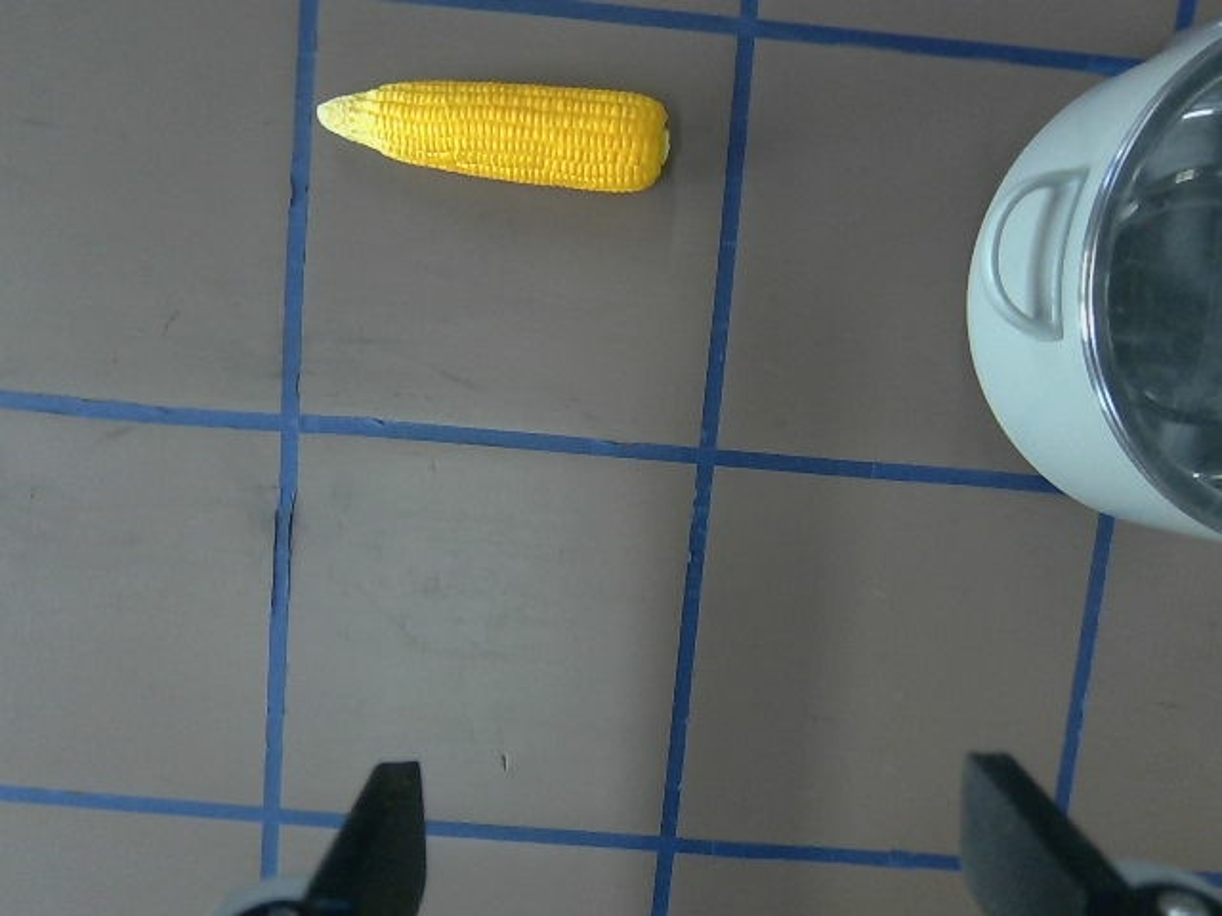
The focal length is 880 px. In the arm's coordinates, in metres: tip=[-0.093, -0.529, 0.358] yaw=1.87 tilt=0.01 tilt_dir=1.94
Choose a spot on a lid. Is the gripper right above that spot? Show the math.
Lid: pixel (1152, 291)
Spot straight below the gripper: (629, 495)
Gap right in the picture ≈ 0.270 m
Gap up in the picture ≈ 0.112 m
Picture right, in the arm's axes = (cos(yaw), sin(yaw)) = (cos(1.87), sin(1.87)) = (-0.295, 0.956)
Picture up, in the arm's axes = (-sin(yaw), cos(yaw)) = (-0.956, -0.295)
Move = gap right * picture right + gap up * picture up = 0.270 * (-0.295, 0.956) + 0.112 * (-0.956, -0.295) = (-0.187, 0.225) m
New position = tip + move = (-0.093, -0.529) + (-0.187, 0.225) = (-0.280, -0.304) m
Distance to move = sqrt((-0.187)^2 + 0.225^2) = 0.293 m
Lined up (within 0.02 m)? 0.293 >= 0.02, so no
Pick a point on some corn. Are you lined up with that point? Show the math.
Corn: pixel (510, 132)
Spot straight below the gripper: (629, 495)
Gap right in the picture ≈ -0.061 m
Gap up in the picture ≈ 0.193 m
Picture right, in the arm's axes = (cos(yaw), sin(yaw)) = (cos(1.87), sin(1.87)) = (-0.295, 0.956)
Picture up, in the arm's axes = (-sin(yaw), cos(yaw)) = (-0.956, -0.295)
Move = gap right * picture right + gap up * picture up = -0.061 * (-0.295, 0.956) + 0.193 * (-0.956, -0.295) = (-0.167, -0.115) m
New position = tip + move = (-0.093, -0.529) + (-0.167, -0.115) = (-0.260, -0.644) m
Distance to move = sqrt((-0.167)^2 + (-0.115)^2) = 0.203 m
Lined up (within 0.02 m)? 0.203 >= 0.02, so no
